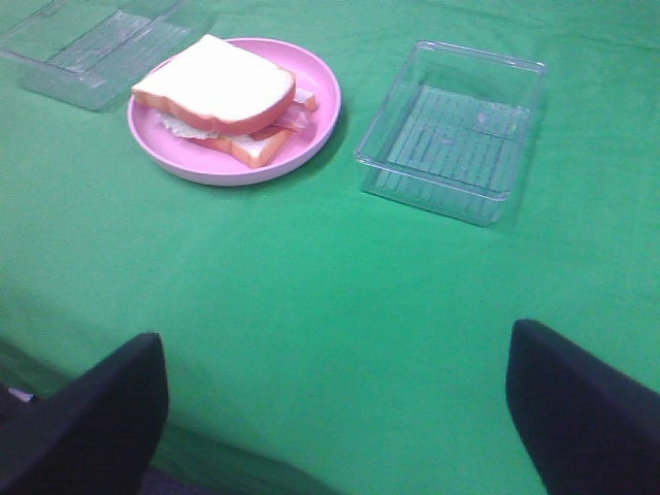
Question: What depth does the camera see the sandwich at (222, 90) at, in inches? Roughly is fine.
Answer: 19 in.

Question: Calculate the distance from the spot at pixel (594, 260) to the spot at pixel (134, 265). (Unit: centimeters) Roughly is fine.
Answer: 37 cm.

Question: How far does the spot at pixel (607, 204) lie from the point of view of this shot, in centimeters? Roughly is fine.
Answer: 46 cm.

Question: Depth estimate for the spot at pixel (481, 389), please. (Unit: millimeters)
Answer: 358 mm.

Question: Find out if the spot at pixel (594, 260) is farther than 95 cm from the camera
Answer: No.

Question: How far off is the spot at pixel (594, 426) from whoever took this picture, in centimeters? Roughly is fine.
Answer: 9 cm.

